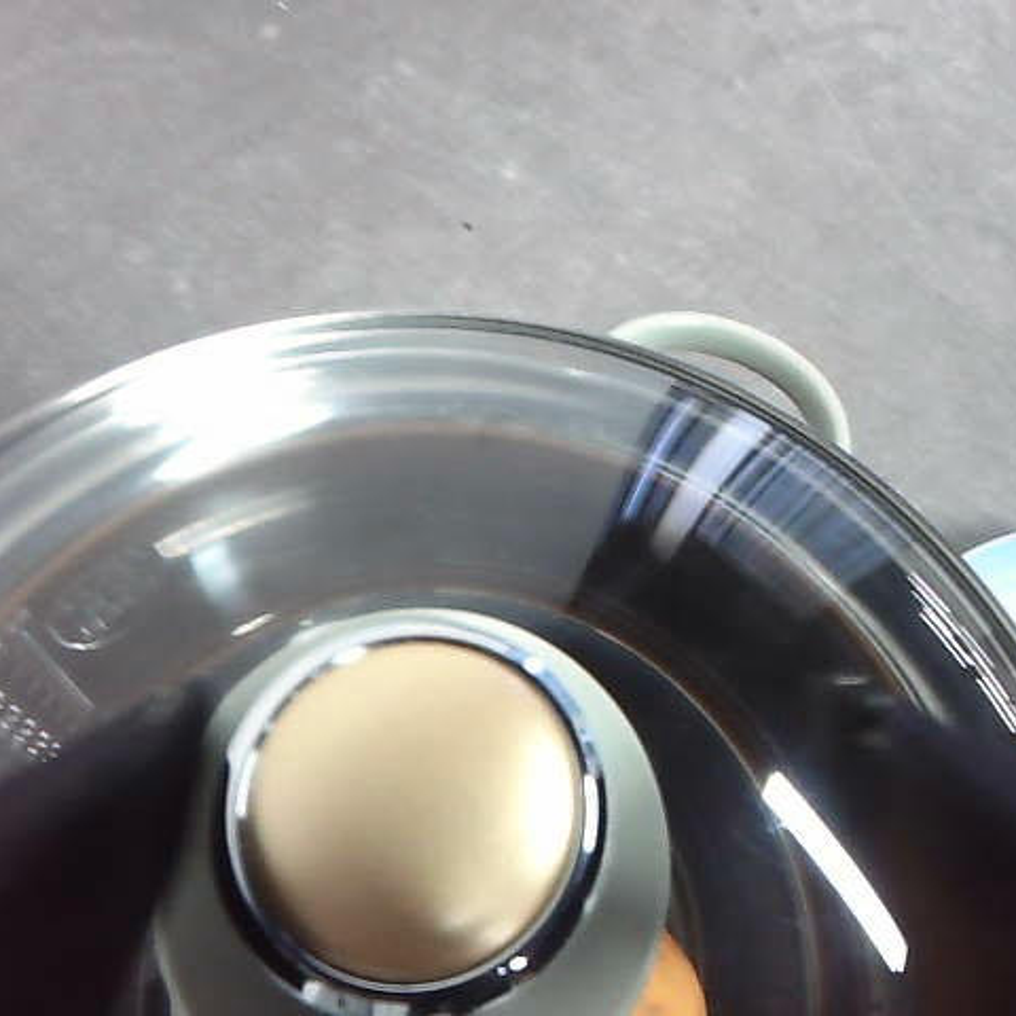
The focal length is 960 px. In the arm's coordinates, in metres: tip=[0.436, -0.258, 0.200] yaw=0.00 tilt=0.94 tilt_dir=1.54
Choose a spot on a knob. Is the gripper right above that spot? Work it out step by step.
Knob: pixel (411, 809)
Spot straight below the gripper: (516, 703)
Offset right in the image ≈ -0.013 m
Offset up in the image ≈ -0.018 m
Image right, in the arm's axes = (cos(yaw), sin(yaw)) = (cos(0.00), sin(0.00)) = (1.000, 0.000)
Image up, in the arm's axes = (-sin(yaw), cos(yaw)) = (0.000, 1.000)
Move = offset right * image right + offset up * image up = -0.013 * (1.000, 0.000) + (-0.018) * (0.000, 1.000) = (-0.013, -0.018) m
Goal = tip + move = (0.436, -0.258) + (-0.013, -0.018) = (0.423, -0.276) m
Length of the move = sqrt((-0.013)^2 + (-0.018)^2) = 0.022 m
Lined up (within 0.02 m)? 0.022 >= 0.02, so no
